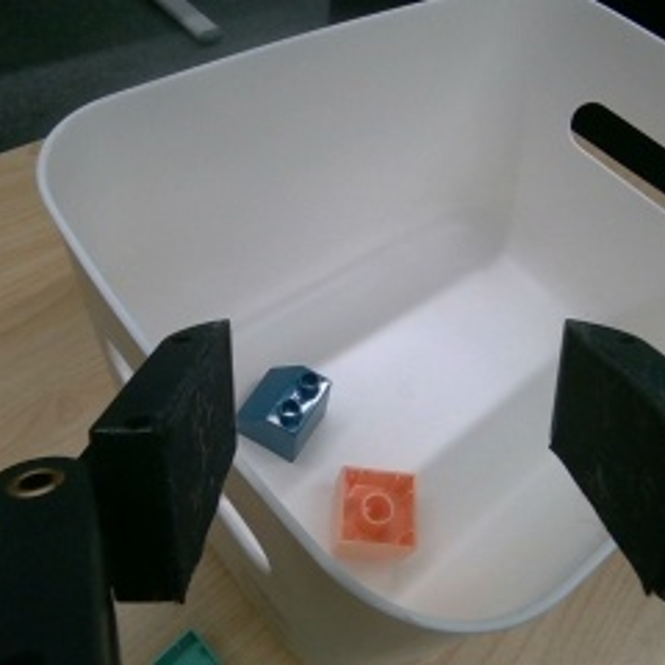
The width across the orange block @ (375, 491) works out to 1.3 inches.
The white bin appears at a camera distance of 11.5 inches.
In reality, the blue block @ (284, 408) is 1.2 inches wide.
